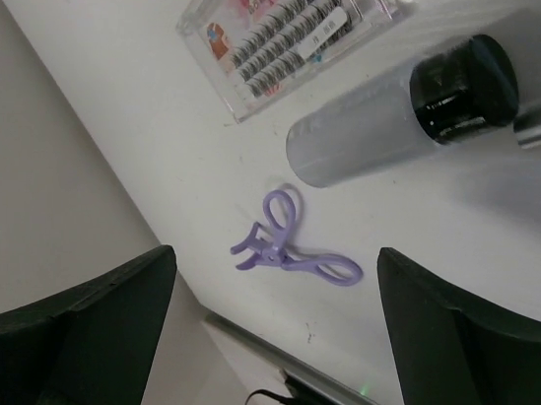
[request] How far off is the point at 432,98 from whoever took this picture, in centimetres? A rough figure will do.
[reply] About 12 cm from the camera.
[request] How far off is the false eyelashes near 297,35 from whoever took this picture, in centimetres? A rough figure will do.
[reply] About 18 cm from the camera.
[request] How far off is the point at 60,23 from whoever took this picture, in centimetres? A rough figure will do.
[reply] About 35 cm from the camera.
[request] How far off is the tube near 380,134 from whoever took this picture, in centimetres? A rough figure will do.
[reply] About 14 cm from the camera.
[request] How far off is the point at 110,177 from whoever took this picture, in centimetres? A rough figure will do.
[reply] About 53 cm from the camera.
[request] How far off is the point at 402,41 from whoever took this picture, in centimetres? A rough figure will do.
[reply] About 14 cm from the camera.
